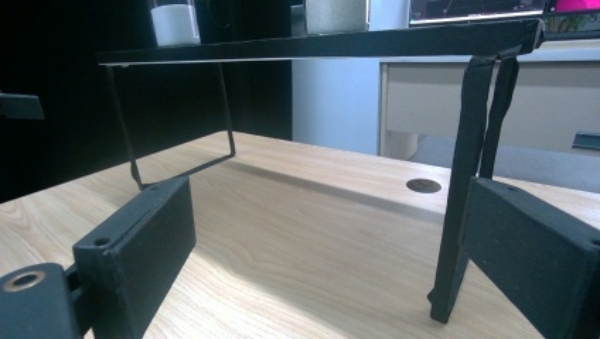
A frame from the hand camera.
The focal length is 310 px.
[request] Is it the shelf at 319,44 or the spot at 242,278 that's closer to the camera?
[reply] The shelf at 319,44
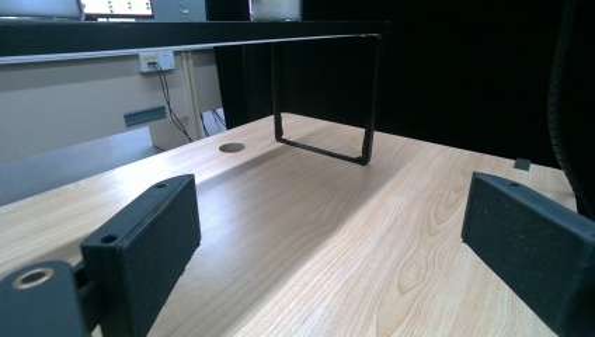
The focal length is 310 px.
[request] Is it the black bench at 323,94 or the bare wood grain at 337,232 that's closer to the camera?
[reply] The bare wood grain
